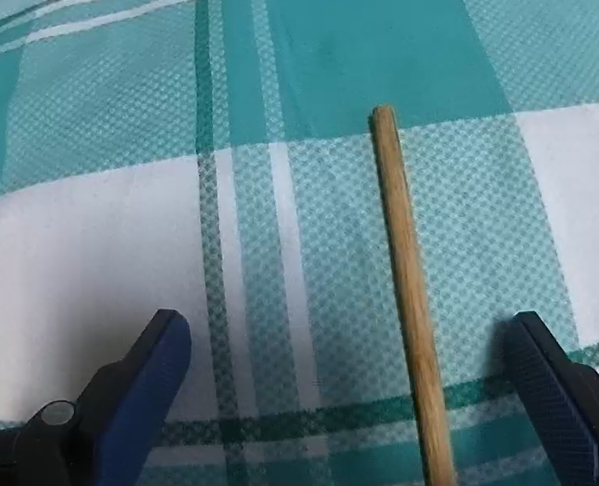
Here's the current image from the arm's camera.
The depth of pixel 390,21 minus the depth of pixel 500,317 comes out to 3 centimetres.
The depth of pixel 205,129 minus the depth of pixel 342,365 comes out to 2 centimetres.
distance from pixel 2,234 to pixel 342,365 is roughly 12 centimetres
